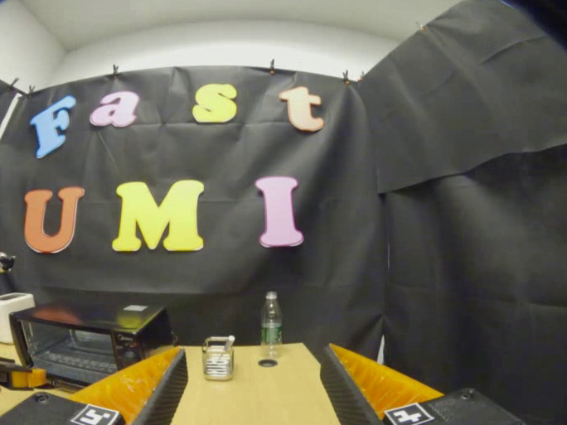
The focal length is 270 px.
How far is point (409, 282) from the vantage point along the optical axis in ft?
2.77

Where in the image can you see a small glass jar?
[218,358]

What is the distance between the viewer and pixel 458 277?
655 mm

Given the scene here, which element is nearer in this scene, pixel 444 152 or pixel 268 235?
pixel 444 152

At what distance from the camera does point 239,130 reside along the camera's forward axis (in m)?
1.08

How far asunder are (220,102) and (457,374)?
1.47m

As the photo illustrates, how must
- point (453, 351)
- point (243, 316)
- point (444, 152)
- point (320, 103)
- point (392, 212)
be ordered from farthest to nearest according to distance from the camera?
point (320, 103) > point (392, 212) > point (243, 316) > point (444, 152) > point (453, 351)

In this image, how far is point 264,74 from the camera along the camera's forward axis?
47.18 inches

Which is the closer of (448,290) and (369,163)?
(448,290)

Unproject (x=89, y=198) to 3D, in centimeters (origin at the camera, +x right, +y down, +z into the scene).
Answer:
(-76.8, -9.4, 86.1)

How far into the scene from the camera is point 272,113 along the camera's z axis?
1.13m

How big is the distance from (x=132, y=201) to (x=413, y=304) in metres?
1.12

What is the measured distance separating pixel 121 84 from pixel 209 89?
0.46 meters

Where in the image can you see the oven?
(92, 337)

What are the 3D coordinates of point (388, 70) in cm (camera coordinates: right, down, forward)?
(52.3, -79.6, 104.1)

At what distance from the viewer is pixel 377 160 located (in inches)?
43.82

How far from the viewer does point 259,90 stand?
116.2 centimetres

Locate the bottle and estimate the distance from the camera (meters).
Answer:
(271, 325), 0.685 meters

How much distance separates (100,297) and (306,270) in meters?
0.81

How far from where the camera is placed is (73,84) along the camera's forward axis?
0.93 m
